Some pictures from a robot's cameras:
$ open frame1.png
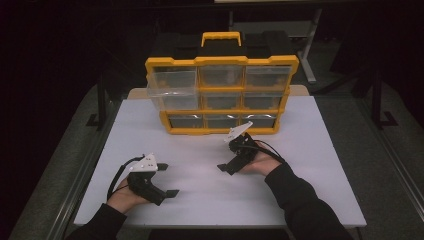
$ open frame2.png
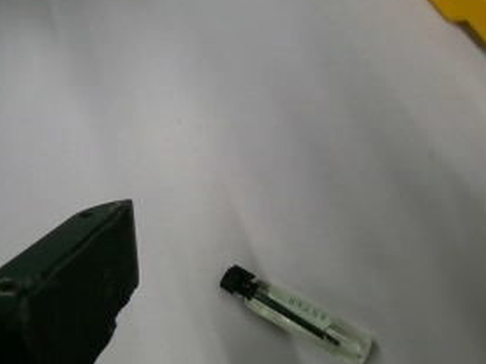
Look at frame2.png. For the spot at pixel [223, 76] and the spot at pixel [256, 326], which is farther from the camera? the spot at pixel [223, 76]
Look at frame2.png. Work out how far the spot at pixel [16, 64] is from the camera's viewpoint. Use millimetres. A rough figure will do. 191 mm
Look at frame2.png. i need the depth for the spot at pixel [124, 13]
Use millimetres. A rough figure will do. 199 mm
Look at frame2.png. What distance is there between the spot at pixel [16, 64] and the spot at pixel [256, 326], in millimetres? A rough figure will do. 165 mm
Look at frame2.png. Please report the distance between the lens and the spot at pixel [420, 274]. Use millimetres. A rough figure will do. 129 mm
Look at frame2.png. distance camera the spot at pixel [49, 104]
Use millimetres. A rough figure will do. 179 mm
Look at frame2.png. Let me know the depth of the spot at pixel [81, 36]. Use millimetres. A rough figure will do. 195 mm
